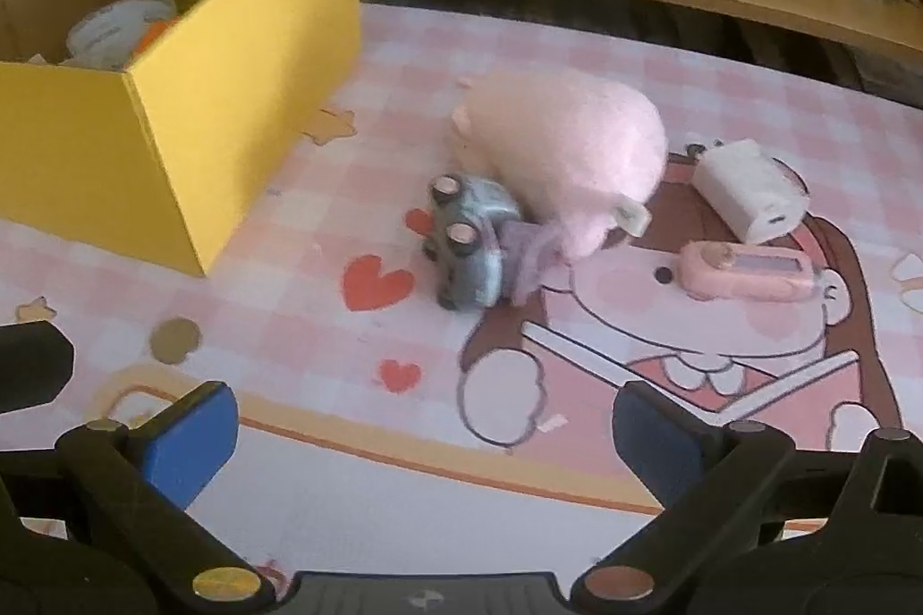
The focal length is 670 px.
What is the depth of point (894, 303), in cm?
28.5
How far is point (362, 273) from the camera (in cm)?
31.6
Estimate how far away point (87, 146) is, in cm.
26.9
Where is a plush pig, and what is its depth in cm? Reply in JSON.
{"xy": [570, 142], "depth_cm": 27.9}
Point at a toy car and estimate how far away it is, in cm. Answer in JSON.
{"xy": [470, 206], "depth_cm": 28.6}
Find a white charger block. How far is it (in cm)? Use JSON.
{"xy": [749, 190], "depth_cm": 30.9}
